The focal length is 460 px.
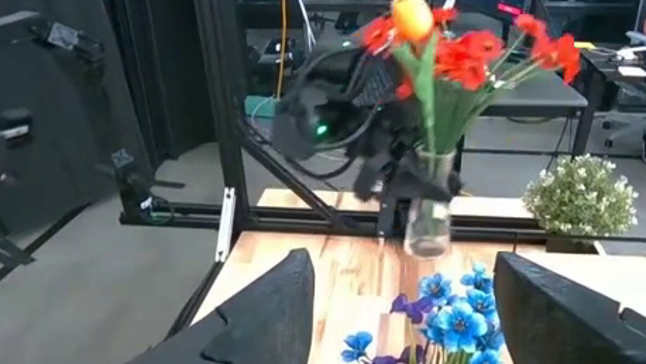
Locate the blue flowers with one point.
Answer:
[437,360]

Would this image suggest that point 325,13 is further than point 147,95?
Yes

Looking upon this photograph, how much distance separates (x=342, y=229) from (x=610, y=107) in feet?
10.948

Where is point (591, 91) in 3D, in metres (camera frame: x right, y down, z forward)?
(1.682, -0.571, 2.695)

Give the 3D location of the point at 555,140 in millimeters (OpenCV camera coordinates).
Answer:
(1751, -315, 3276)

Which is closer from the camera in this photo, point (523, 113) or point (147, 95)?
point (523, 113)

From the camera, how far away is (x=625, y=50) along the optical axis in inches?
91.43

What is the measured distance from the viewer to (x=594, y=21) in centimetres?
328.0

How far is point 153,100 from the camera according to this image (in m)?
3.031

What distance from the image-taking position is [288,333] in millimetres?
82

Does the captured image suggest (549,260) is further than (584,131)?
No

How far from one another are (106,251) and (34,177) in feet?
1.867

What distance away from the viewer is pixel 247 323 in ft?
0.231

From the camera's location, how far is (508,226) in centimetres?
95.9

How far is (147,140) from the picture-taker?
308.8 centimetres

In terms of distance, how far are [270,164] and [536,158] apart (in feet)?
8.693

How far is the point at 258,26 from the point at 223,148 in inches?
123.73

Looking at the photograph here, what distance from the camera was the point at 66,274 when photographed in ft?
7.511
